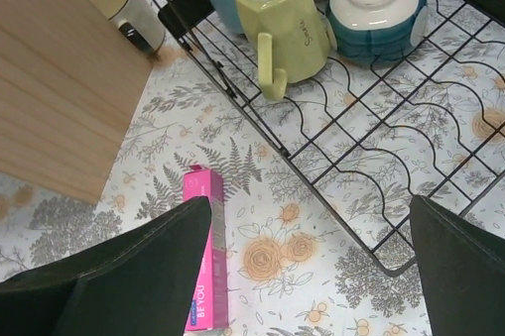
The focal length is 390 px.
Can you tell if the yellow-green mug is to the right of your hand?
No
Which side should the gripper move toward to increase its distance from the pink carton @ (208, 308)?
Right
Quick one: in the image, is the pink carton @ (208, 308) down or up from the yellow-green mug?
Down
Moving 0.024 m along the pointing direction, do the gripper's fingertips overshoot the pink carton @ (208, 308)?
No
